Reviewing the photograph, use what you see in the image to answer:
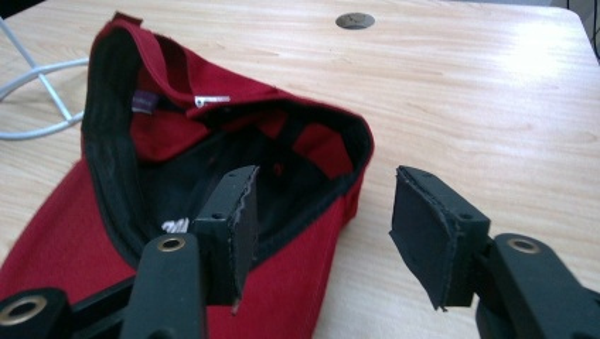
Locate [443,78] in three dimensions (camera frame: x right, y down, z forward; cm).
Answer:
(13.9, -8.8, 29.6)

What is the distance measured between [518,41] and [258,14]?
0.321 metres

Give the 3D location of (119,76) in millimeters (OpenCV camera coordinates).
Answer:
(-131, -67, 222)

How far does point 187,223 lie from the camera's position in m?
0.203

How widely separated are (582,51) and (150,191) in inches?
16.69

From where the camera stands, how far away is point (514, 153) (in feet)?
0.746

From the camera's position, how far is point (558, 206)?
19.6 centimetres

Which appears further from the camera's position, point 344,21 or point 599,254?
point 344,21

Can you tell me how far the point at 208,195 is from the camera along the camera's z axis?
0.700ft

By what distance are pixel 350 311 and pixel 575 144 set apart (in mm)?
212

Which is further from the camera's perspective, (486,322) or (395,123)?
(395,123)

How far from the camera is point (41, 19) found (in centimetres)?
48.6

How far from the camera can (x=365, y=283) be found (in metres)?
0.174

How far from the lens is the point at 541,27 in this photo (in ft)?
1.131

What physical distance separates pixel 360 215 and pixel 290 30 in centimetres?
28.3

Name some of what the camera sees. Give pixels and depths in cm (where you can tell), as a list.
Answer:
- white wire ring (36, 92)
- small dark round disc (354, 20): 39.3 cm
- pale wooden worktop (481, 92): 27.7 cm
- red cap (211, 177): 22.3 cm

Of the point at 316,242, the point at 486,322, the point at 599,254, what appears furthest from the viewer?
the point at 599,254

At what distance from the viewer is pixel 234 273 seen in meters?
0.073
